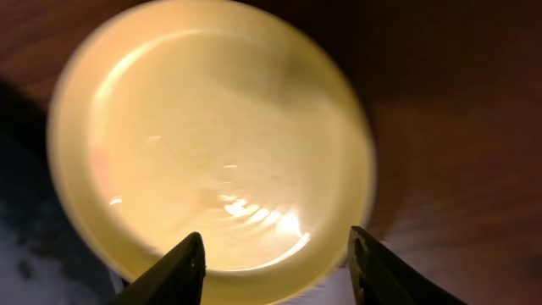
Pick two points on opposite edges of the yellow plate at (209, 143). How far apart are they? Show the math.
Actual size ≈ 18.6 cm
Opposite edges: (49, 152), (373, 152)
Size in the image = 373 − 49 = 324 px
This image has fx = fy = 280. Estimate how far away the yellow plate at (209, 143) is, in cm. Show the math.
Depth = focal length × actual size ÷ size in the image = 280 × 18.6 ÷ 324 = 16.1 cm
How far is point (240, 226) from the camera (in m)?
0.177
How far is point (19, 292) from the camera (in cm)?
24.0
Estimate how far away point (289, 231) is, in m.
0.172
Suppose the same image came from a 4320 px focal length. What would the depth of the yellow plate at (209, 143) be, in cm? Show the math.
Depth = focal length × actual size ÷ size in the image = 4320 × 18.6 ÷ 324 = 248.0 cm
